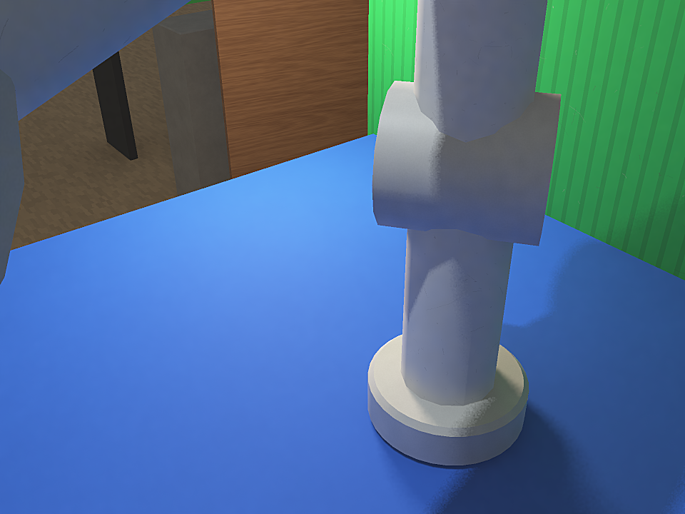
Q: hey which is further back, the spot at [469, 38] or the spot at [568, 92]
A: The spot at [568, 92].
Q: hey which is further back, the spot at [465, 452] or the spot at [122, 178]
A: The spot at [122, 178].
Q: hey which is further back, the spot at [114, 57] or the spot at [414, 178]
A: The spot at [114, 57].
